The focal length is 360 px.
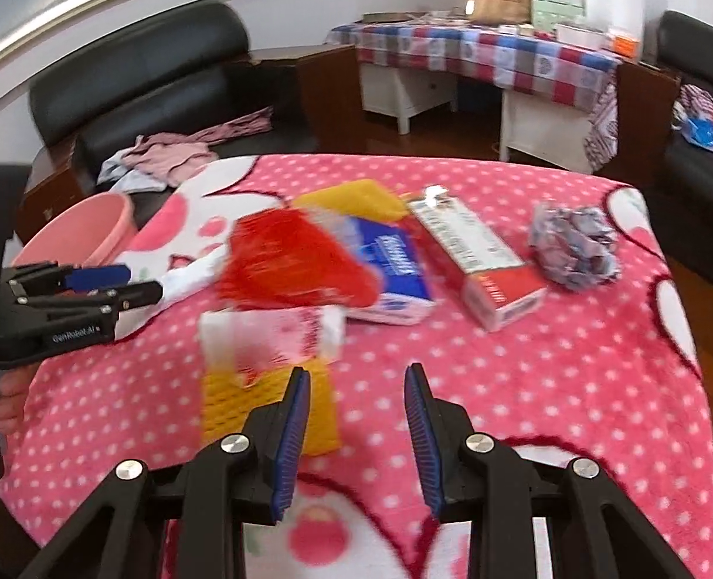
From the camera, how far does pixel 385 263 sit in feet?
0.751

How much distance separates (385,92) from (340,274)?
163.4 cm

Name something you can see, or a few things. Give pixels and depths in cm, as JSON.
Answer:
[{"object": "yellow sponge", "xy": [231, 404], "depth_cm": 19.0}, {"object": "black armchair", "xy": [150, 67], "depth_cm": 88.3}, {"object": "long red-and-white box", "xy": [478, 260], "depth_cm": 23.4}, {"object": "blue-and-white tissue pack", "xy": [396, 263], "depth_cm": 23.4}, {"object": "checked cloth", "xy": [472, 49], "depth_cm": 103.3}, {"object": "pink blanket", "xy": [560, 401], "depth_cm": 18.0}]

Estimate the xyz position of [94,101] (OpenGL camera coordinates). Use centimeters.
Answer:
(-83.8, 59.7, -80.9)

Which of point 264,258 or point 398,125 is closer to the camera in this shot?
point 264,258

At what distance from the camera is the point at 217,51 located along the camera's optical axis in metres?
0.994

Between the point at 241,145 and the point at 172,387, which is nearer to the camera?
the point at 172,387

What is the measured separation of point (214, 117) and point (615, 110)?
4.126 feet

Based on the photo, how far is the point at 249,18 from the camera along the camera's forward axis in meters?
1.178

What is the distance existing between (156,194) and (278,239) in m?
0.745

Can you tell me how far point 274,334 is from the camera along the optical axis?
0.205m

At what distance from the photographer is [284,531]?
15.1 cm

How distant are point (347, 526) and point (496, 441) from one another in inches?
4.44

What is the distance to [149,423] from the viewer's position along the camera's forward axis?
200 millimetres

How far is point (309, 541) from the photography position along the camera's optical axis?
0.146 m

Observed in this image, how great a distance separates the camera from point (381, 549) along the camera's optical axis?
0.462ft

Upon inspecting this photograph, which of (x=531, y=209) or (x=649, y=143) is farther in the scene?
(x=649, y=143)

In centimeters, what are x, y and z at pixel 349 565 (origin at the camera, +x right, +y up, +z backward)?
(-0.3, -13.2, -13.6)
